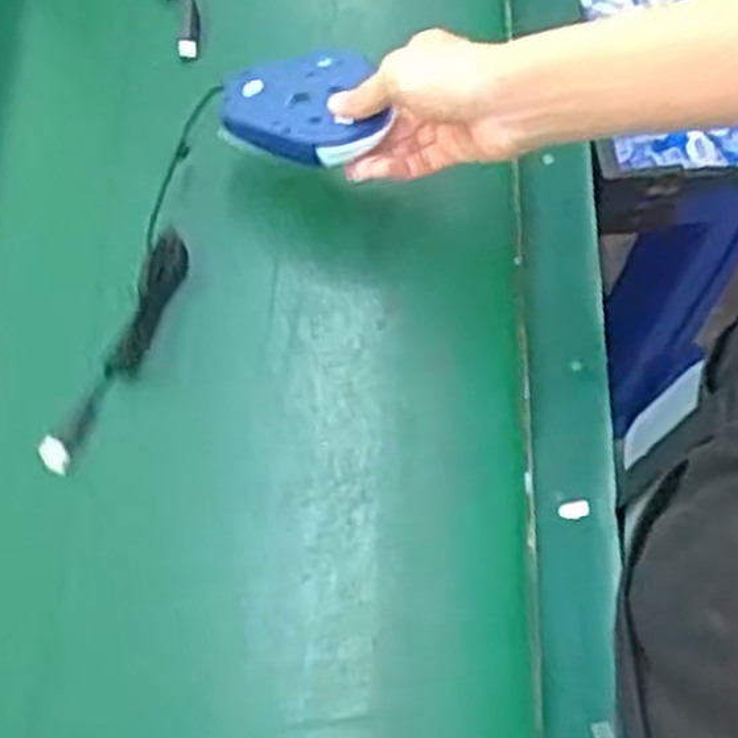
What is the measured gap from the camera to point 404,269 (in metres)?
0.686

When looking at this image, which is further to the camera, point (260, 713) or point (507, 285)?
point (507, 285)

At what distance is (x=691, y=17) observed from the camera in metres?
0.482

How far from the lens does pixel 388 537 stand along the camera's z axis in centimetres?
60.8

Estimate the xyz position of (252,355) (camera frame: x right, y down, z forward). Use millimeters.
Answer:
(-75, -8, 662)

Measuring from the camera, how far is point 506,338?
0.660 meters

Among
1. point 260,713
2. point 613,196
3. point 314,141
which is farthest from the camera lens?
point 613,196

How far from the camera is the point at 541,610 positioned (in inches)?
23.60

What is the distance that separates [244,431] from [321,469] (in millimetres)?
54

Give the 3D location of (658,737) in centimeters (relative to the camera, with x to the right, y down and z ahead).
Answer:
(11.6, 14.9, 42.3)

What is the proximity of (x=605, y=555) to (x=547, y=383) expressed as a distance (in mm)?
112

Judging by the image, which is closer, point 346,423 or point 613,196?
point 346,423

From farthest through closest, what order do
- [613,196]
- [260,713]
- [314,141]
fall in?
[613,196] → [314,141] → [260,713]

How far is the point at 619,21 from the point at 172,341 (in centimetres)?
32.6

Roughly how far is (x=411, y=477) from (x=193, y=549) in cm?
13.7

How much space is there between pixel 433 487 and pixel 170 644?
17.9 centimetres

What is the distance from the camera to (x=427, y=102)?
0.563 meters

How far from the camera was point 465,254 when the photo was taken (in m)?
0.684

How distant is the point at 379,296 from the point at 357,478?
126 millimetres

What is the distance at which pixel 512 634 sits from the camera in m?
0.591

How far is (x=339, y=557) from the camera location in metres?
0.604

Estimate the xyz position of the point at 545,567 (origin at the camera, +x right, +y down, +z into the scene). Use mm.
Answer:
(102, 115, 608)
